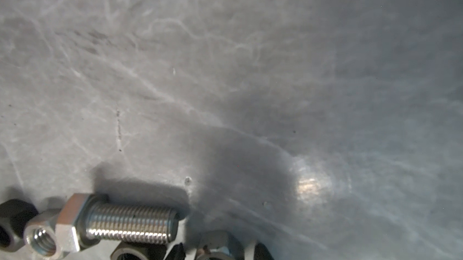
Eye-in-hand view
[request] For the end black nut at (1, 230) to stay on its side of the gripper but get farther away, must it move left or right in the camera's view?
(A) left
(B) right
[reply] A
[request] In the camera image, which way does the gripper travel when it goes straight from the silver screw at (129, 224) over to the end black nut at (1, 230): right or left?
(A) left
(B) right
[reply] A
